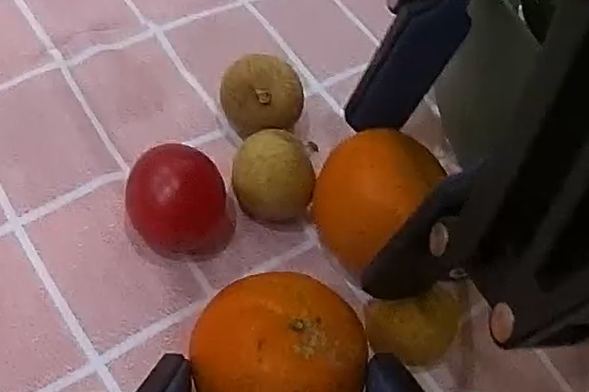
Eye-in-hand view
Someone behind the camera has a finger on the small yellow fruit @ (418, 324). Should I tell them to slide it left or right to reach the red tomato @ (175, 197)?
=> left
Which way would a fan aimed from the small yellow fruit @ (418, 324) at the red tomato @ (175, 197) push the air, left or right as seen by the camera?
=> left
